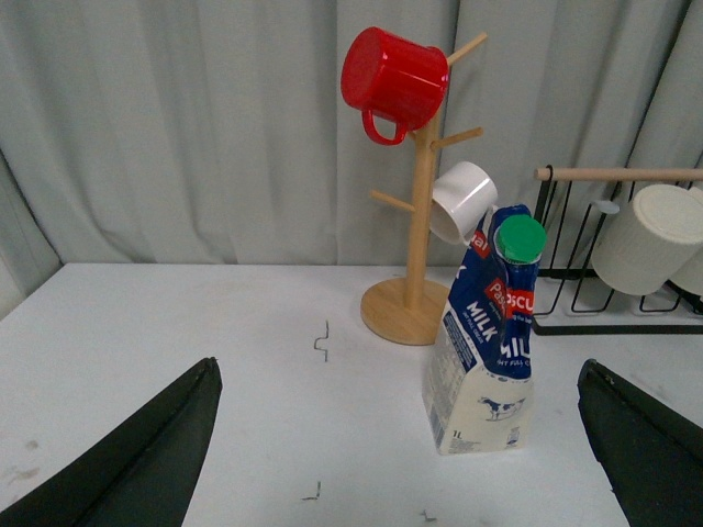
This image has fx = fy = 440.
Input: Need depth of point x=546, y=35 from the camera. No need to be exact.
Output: 0.44m.
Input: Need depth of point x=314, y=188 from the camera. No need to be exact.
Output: 0.56m.
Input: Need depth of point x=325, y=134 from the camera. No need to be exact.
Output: 0.52m.
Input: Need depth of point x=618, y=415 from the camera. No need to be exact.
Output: 0.09m.
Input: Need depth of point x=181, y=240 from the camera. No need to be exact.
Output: 0.61m.
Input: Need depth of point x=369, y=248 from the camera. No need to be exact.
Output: 0.61m.
